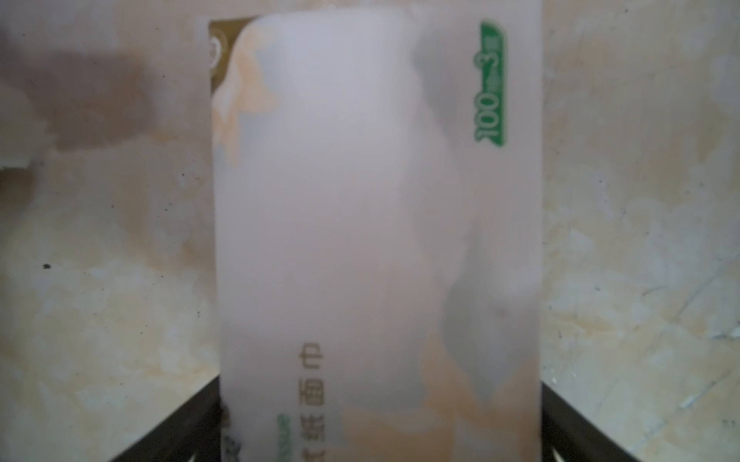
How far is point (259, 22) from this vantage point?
0.070 m

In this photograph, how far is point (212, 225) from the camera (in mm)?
127

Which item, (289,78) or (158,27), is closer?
(289,78)

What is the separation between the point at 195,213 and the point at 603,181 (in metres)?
0.187

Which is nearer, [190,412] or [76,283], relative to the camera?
[190,412]

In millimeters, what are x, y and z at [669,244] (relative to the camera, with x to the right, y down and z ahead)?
(124, 7, 109)

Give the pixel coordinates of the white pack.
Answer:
(376, 223)

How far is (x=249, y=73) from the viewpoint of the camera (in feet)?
0.229

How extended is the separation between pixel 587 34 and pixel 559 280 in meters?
0.100

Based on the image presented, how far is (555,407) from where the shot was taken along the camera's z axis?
0.069 m

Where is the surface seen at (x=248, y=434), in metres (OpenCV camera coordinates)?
(-0.032, 0.050, 0.067)

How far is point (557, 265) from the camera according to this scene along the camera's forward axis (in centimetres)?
11.3

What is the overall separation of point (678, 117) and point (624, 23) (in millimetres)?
44

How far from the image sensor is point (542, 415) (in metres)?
0.068

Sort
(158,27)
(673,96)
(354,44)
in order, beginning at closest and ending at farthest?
(354,44)
(673,96)
(158,27)

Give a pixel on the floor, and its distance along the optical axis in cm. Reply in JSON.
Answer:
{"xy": [100, 280], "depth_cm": 13.2}

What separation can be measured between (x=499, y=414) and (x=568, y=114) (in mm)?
114

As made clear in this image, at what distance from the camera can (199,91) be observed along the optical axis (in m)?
0.127

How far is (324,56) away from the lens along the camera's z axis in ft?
0.226
